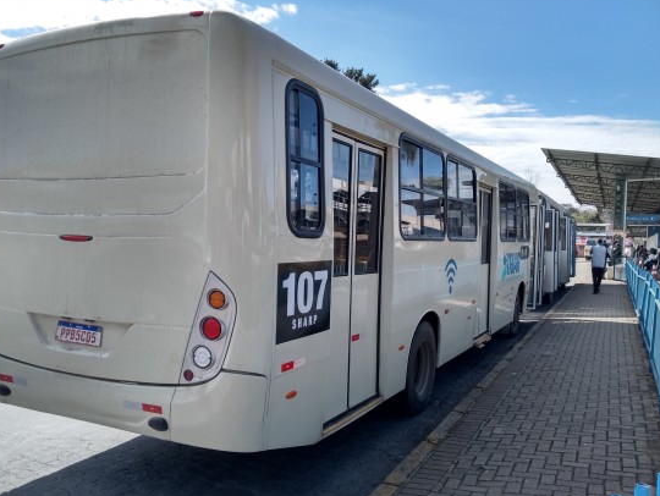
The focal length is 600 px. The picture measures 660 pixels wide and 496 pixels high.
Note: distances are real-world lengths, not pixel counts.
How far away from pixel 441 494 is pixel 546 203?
13405 mm

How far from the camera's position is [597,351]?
1058cm

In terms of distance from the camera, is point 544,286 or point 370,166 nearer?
point 370,166

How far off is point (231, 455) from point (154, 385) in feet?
5.84

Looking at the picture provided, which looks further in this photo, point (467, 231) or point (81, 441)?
point (467, 231)

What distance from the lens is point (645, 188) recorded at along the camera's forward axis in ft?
135

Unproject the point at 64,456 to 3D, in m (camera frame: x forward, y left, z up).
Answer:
(5.21, 2.32, -1.82)

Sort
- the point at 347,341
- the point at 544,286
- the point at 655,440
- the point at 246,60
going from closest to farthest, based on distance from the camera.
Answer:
the point at 246,60
the point at 347,341
the point at 655,440
the point at 544,286

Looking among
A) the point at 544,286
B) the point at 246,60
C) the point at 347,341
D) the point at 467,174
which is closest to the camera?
the point at 246,60

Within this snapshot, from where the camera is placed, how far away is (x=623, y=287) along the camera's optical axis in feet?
84.1

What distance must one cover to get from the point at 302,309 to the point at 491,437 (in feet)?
9.36

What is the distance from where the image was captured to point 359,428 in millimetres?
6263

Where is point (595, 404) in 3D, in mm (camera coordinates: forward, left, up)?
(7126, -3127, -1848)

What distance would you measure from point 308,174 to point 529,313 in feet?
43.7

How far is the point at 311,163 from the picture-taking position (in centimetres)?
431

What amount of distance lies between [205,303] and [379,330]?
2.24m

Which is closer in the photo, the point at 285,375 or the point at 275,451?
the point at 285,375

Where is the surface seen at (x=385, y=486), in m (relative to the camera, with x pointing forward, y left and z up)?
(4.78, -0.44, -1.90)

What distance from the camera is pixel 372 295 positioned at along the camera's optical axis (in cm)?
539

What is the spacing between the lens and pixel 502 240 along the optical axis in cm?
1017

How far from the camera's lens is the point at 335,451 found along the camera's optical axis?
558 centimetres

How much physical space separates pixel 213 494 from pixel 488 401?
12.7 feet

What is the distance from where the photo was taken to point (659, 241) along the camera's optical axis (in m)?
36.8
